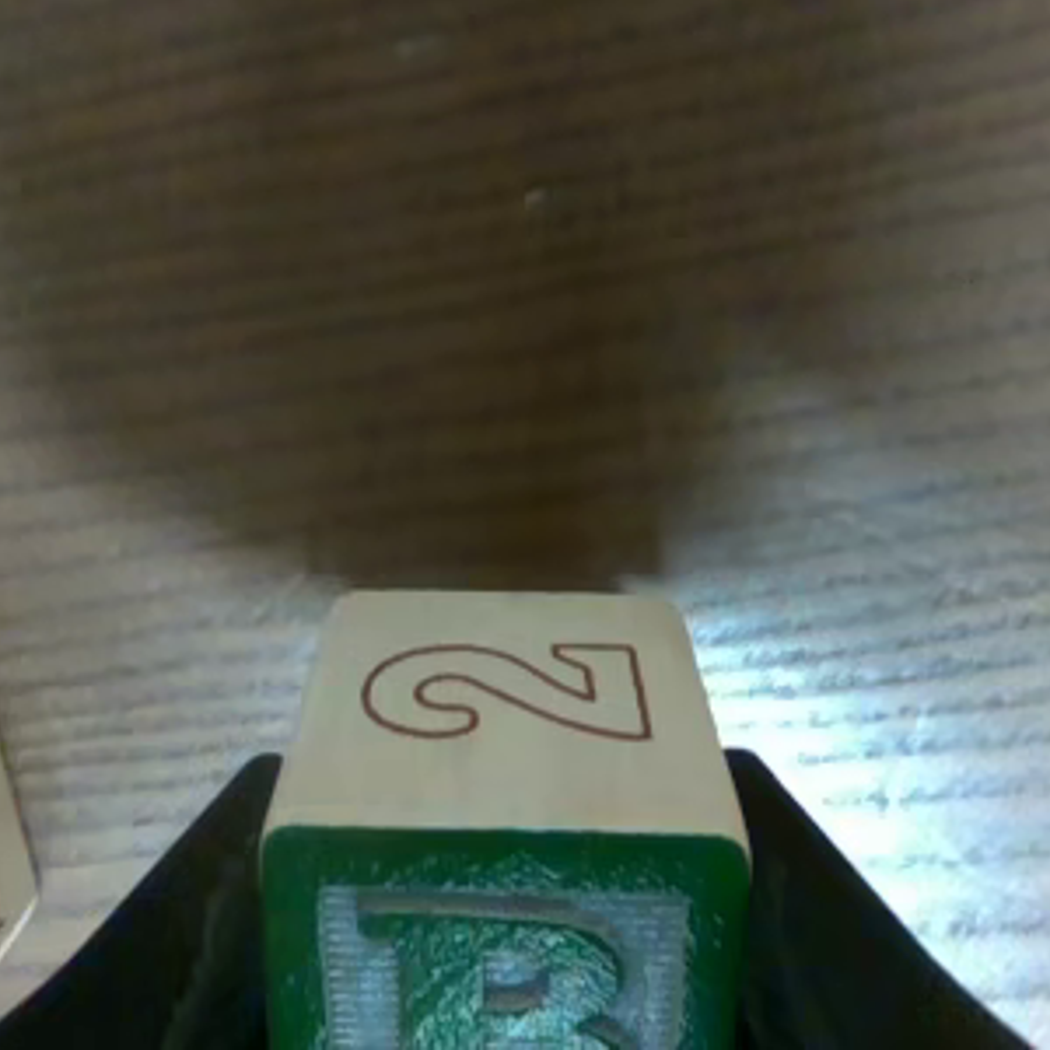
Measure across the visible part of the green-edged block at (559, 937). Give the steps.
True size ≈ 3.0 cm
Edge pixels: (267, 937), (740, 937)
Size in pixels = 740 - 267 = 473 px
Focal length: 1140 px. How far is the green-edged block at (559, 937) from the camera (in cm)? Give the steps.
Distance = focal length * true size / size in pixels = 1140 * 3.0 / 473 = 7.2 cm
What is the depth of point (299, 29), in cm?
10.6
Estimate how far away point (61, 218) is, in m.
0.112
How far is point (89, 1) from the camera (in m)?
0.107
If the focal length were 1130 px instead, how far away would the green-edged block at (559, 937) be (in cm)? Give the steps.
Distance = focal length * true size / size in pixels = 1130 * 3.0 / 473 = 7.2 cm
